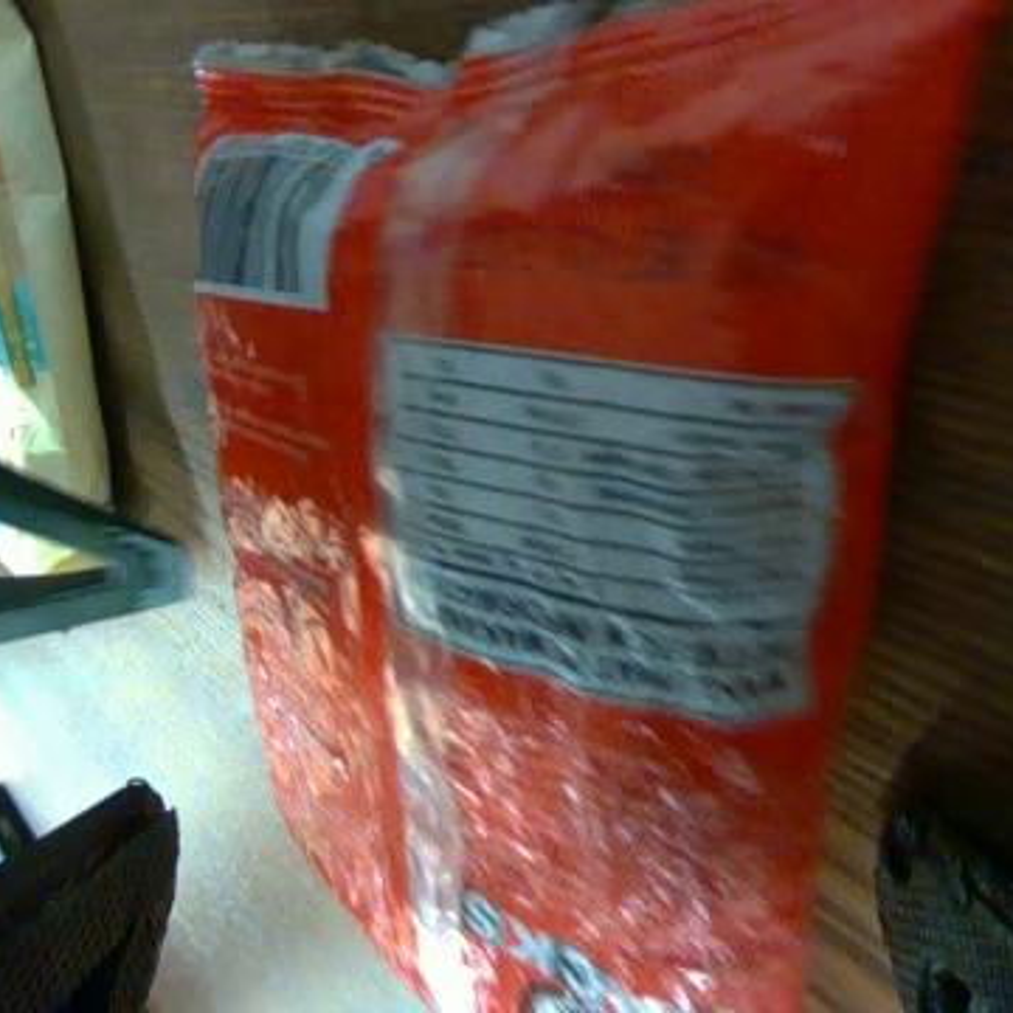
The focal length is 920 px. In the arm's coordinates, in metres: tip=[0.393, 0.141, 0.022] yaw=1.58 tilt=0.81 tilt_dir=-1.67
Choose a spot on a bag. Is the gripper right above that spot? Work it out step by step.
Bag: pixel (566, 249)
Going straight down, the gripper lands at: (542, 826)
Offset right in the image ≈ 0.000 m
Offset up in the image ≈ 0.059 m
Image right, in the arm's axes = (cos(yaw), sin(yaw)) = (cos(1.58), sin(1.58)) = (-0.009, 1.000)
Image up, in the arm's axes = (-sin(yaw), cos(yaw)) = (-1.000, -0.009)
Move = offset right × image right + offset up × image up = 0.000 × (-0.009, 1.000) + 0.059 × (-1.000, -0.009) = (-0.059, -0.001) m
New position = tip + move = (0.393, 0.141) + (-0.059, -0.001) = (0.334, 0.140) m
Length of the move = √((-0.059)² + (-0.001)²) = 0.059 m
Lined up (within 0.02 m)? 0.059 ≥ 0.02, so no
